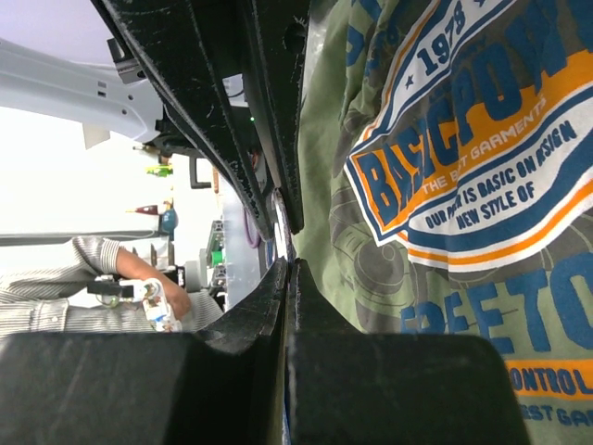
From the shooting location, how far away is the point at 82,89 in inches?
14.81

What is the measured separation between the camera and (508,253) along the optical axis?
0.135 meters

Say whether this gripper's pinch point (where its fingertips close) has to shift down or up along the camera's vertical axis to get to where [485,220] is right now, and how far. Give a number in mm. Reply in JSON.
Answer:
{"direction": "up", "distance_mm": 19}

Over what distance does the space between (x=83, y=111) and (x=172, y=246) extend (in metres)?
2.136

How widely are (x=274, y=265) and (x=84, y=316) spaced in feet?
3.421

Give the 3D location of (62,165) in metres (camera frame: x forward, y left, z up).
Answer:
(2.239, 1.499, 0.341)

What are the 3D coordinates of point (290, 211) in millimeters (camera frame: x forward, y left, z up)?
(150, 6, 4)

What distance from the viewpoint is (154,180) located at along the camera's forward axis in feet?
8.203

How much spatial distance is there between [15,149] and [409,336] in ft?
9.007

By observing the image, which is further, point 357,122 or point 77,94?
point 77,94

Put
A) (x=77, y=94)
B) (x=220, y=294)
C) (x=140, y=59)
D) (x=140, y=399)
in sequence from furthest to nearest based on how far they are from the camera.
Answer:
(x=220, y=294)
(x=77, y=94)
(x=140, y=59)
(x=140, y=399)

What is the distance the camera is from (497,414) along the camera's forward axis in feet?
0.096

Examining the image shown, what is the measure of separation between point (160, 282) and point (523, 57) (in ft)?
3.648

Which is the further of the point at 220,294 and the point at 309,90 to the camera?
the point at 220,294

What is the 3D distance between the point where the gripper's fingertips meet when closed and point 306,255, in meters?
0.143

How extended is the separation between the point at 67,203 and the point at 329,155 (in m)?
2.434

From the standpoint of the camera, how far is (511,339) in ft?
0.439

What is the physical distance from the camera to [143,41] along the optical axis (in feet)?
0.322

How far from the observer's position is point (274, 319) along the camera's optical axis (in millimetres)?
84

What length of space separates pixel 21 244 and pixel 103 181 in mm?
578

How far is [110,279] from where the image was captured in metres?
1.100

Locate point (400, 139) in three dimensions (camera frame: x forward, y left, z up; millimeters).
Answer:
(194, -51, 43)

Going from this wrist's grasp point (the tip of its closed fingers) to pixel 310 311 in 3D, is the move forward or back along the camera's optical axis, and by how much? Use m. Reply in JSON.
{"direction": "back", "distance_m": 0.060}

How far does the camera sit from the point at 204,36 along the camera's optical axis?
0.104m

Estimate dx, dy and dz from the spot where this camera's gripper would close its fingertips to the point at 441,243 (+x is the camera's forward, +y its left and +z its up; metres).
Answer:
(0.022, -0.070, 0.008)

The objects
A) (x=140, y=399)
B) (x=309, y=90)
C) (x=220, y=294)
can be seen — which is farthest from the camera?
(x=220, y=294)

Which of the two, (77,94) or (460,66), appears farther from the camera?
(77,94)
